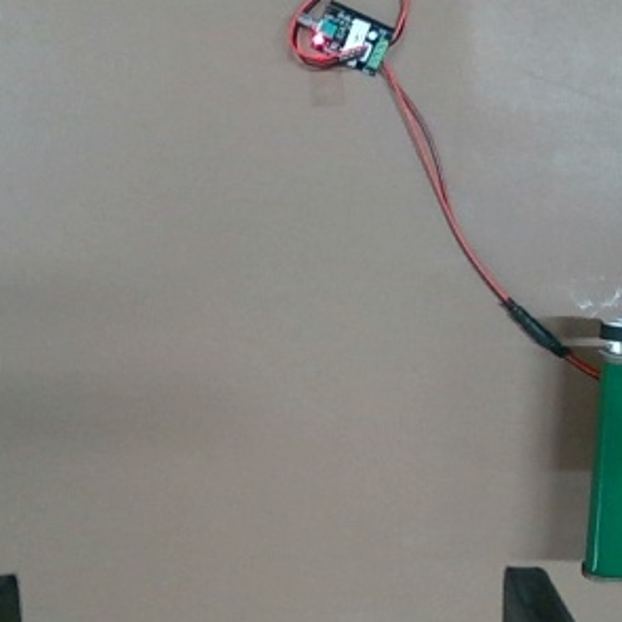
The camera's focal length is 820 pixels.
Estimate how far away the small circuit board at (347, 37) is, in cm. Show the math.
Physical size: about 5.0 cm
Edge pixels: (317, 23), (384, 54)
Size in pixels = sqrt((384 - 317)^2 + (54 - 23)^2) = 74 px
Distance = focal length * physical size / size in pixels = 820 * 5.0 / 74 = 55.4 cm
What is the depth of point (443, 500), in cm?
61.6
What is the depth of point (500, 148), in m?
0.581
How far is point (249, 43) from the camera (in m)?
0.568
